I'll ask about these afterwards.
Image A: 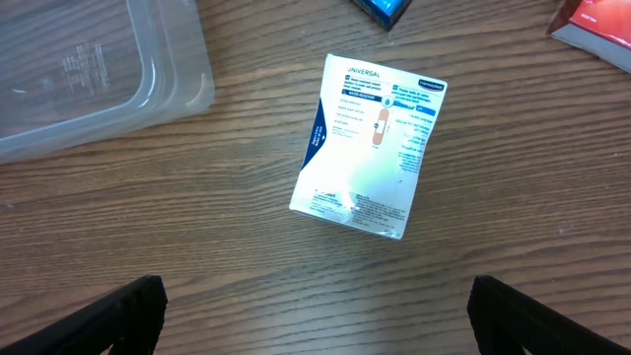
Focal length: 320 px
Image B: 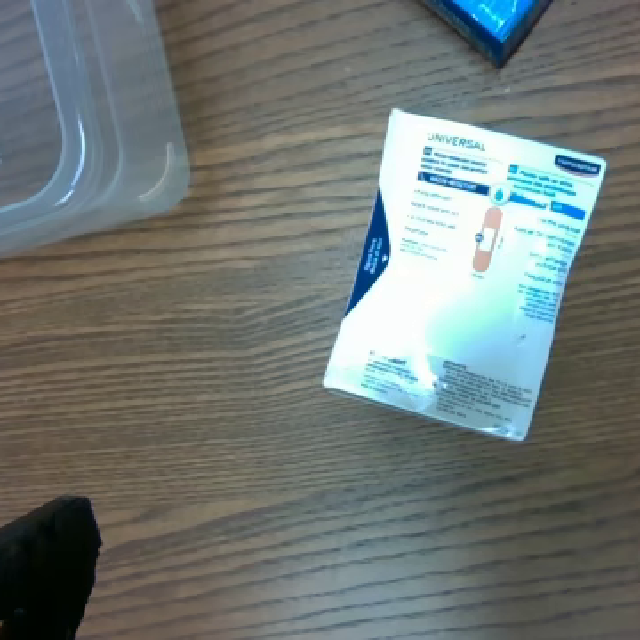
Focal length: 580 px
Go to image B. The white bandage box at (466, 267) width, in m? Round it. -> 0.07 m
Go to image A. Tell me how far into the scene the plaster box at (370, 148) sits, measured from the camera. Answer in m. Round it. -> 0.21 m
